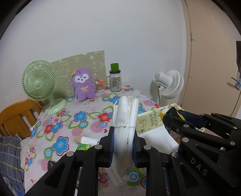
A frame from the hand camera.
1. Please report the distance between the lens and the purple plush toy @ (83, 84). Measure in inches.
20.5 in
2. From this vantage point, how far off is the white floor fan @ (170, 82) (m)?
0.726 m
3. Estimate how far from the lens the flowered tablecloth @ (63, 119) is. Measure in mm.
405 mm
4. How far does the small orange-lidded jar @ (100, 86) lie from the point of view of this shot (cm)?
61.0 cm
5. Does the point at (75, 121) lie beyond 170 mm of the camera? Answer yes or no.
Yes
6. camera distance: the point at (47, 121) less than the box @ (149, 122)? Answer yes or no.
No
